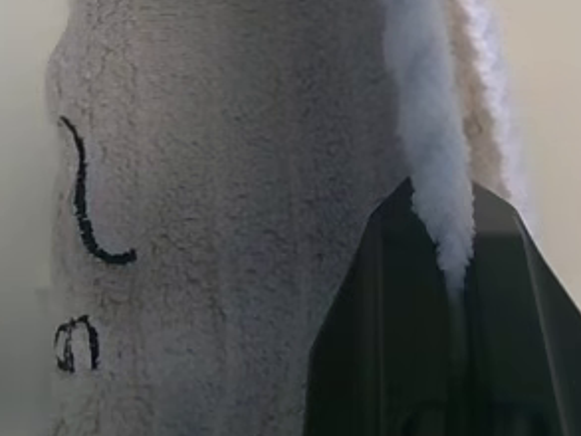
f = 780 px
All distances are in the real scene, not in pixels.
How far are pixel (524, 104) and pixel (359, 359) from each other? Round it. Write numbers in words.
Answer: Six inches
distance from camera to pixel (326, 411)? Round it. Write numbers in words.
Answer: Three inches
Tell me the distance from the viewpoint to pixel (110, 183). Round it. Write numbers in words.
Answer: Seven inches
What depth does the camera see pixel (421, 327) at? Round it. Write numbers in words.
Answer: Four inches
